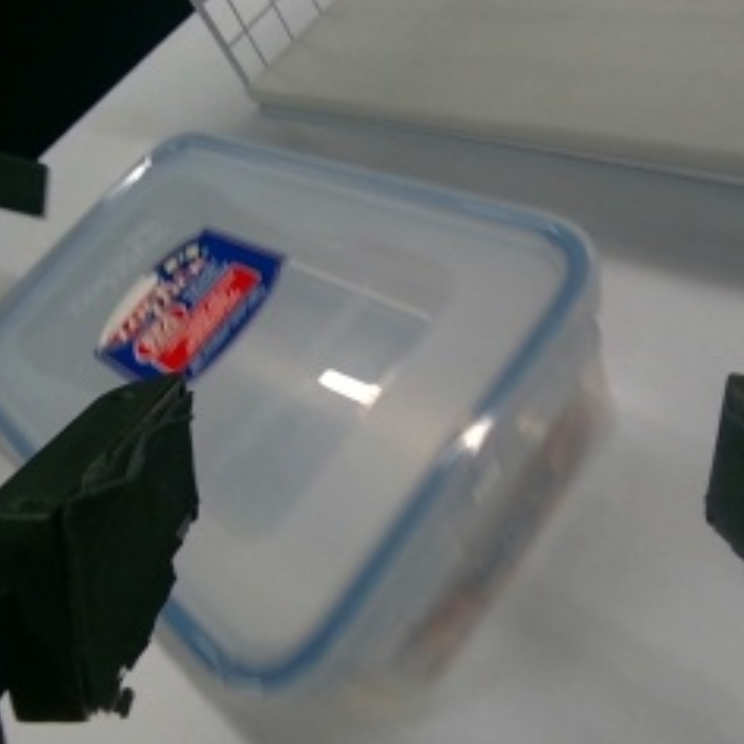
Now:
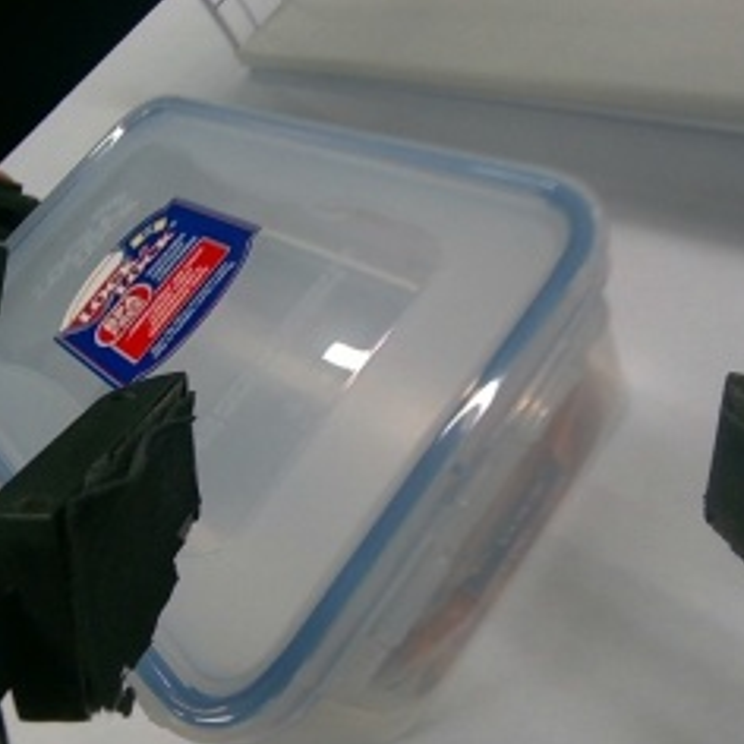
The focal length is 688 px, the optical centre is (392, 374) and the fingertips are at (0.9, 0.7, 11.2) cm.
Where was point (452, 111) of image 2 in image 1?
[453, 152]
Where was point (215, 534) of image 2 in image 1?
[251, 529]
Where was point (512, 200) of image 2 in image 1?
[516, 238]
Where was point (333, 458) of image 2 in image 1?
[356, 466]
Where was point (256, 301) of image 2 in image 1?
[285, 325]
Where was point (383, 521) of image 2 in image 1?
[404, 518]
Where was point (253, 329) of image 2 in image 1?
[282, 350]
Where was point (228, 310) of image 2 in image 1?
[260, 332]
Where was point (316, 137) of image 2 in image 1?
[338, 178]
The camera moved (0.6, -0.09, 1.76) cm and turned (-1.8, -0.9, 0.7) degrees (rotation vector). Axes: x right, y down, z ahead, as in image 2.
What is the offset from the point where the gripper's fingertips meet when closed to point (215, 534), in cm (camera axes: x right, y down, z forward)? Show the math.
Match in image 1: (251, 529)
Lens distortion: small
Corrected for the turn = (251, 529) rotated by (1.8, 0.9, -0.7) degrees = (265, 508)
Disparity in x = 265 - 215 = 50 px
Pixels from centre = 265 - 392 = -127 px
Depth = (focal length × move right - pixels from centre × move ahead) / disparity = (688 × 0.6 - (-127) × 1.76) / 50 = (412.8 - (-223.52)) / 50 = 636.32 / 50 = 12.7 cm
Right of the camera = (x - centre x) × depth / focal length = (215 - 392) × 12.7 / 688 = -3.3 cm
Down from the camera = (y - centre y) × depth / focal length = (534 - 374) × 12.7 / 688 = 3.0 cm
Offset = (right, down, depth) - fingertips = (-3.3, 3.0, 12.7) - (0.9, 0.7, 11.2) = (-4.2, 2.3, 1.5) cm
Would closing now pinch that exact spot? no
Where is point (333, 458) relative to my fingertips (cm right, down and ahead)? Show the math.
Match in image 1: (356, 466)
Lens distortion: small
Corrected for the turn = (356, 466) rotated by (1.8, 0.9, -0.7) degrees = (368, 444)
Disparity in x = 368 - 333 = 35 px
Pixels from centre = 368 - 392 = -24 px
Depth = (focal length × move right - pixels from centre × move ahead) / disparity = (688 × 0.6 - (-24) × 1.76) / 35 = (412.8 - (-42.24)) / 35 = 455.04 / 35 = 13.0 cm
Right of the camera = (x - centre x) × depth / focal length = (333 - 392) × 13.0 / 688 = -1.1 cm
Down from the camera = (y - centre y) × depth / focal length = (458 - 374) × 13.0 / 688 = 1.6 cm
Offset = (right, down, depth) - fingertips = (-1.1, 1.6, 13.0) - (0.9, 0.7, 11.2) = (-2.0, 0.9, 1.8) cm
Would closing now pinch that exact spot? maybe
